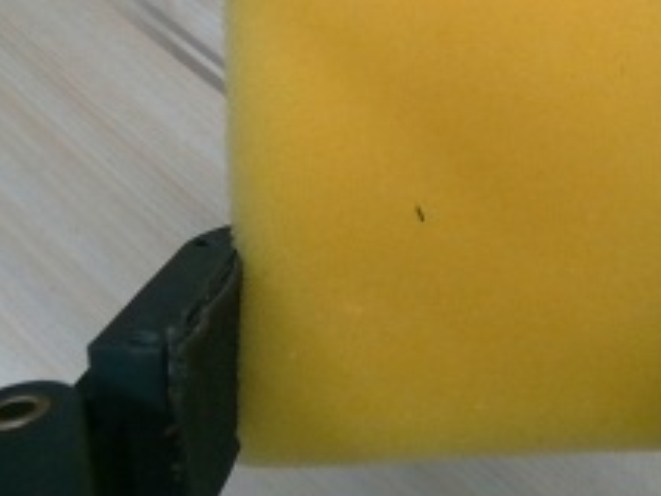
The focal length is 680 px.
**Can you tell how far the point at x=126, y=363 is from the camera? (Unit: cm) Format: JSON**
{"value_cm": 7}

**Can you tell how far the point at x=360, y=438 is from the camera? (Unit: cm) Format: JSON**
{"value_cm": 9}

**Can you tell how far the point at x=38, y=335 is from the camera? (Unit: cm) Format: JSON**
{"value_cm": 24}

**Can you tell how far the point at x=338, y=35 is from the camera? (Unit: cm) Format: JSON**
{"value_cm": 9}

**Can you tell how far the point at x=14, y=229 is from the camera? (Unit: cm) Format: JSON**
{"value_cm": 25}

